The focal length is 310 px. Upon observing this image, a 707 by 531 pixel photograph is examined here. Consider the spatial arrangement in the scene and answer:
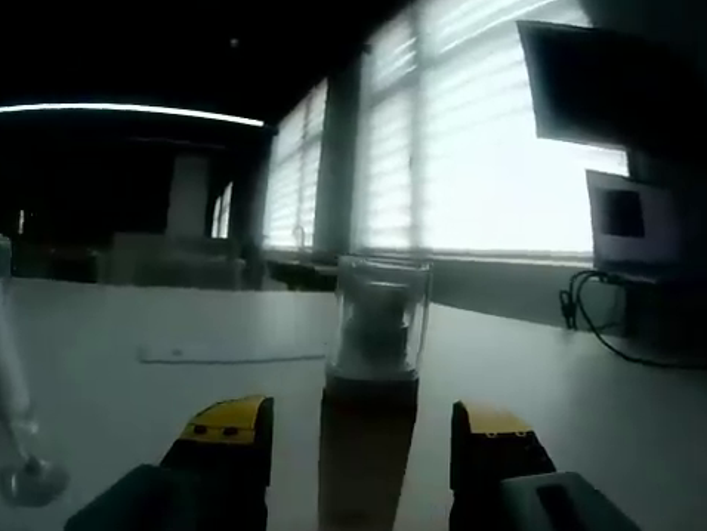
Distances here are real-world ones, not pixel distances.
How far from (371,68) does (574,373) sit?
249.7 centimetres

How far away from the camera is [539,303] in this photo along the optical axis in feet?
3.448

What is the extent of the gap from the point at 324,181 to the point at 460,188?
1460 mm

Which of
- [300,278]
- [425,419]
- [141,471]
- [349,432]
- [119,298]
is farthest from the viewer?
[300,278]

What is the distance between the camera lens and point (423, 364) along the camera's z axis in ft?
1.247

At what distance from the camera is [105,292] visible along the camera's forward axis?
0.650 meters

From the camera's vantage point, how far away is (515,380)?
1.016 feet

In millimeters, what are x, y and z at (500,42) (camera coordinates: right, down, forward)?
(756, -1143, 1178)

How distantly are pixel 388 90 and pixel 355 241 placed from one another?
3.645 ft

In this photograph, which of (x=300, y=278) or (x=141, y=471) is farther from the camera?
(x=300, y=278)

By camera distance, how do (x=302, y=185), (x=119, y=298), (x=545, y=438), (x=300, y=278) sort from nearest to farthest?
(x=545, y=438) < (x=119, y=298) < (x=300, y=278) < (x=302, y=185)

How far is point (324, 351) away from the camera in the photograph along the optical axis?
0.414 metres

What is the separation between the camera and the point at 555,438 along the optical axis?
17.6 cm

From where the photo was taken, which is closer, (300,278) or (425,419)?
(425,419)

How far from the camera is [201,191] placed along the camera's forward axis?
4.045m

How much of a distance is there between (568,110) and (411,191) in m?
1.192

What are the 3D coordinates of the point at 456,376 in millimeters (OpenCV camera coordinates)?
(118, 126, 331)

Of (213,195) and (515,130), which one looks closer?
(515,130)

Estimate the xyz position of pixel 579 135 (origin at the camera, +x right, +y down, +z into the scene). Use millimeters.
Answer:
(549, -318, 572)

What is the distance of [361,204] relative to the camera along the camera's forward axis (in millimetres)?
2164

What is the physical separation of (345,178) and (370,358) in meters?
2.386

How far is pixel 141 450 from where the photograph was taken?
0.133 meters

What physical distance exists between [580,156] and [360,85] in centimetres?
190.3
